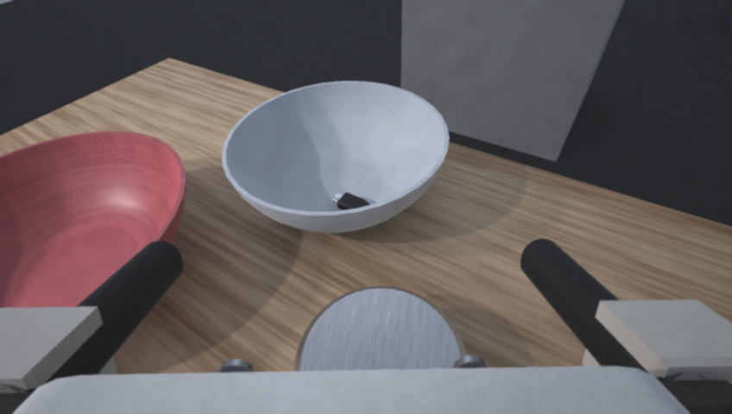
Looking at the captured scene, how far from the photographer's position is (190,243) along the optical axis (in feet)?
0.915

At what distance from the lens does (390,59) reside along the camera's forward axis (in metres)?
1.918

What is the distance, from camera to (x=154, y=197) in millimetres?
290

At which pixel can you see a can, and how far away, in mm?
(379, 334), 183 mm

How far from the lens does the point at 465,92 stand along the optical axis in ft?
4.203

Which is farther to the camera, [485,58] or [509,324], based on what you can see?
[485,58]

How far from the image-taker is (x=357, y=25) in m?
2.286

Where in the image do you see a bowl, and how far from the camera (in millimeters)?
(336, 153), 339 millimeters

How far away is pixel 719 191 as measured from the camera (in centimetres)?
112.3

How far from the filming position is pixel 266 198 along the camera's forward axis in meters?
0.280

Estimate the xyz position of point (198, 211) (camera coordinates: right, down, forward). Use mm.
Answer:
(-139, 4, 303)

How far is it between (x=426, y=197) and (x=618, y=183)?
116.5cm

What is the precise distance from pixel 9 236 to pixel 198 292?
0.530 ft

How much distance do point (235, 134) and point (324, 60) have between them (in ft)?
5.973

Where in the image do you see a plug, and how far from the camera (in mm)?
(349, 201), 281 mm

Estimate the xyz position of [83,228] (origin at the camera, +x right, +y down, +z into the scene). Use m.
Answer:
(-0.226, 0.017, 0.291)

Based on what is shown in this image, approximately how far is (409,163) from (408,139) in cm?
2.4

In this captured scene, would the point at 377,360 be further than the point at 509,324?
No

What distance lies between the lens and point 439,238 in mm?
269

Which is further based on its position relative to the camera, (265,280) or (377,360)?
(265,280)
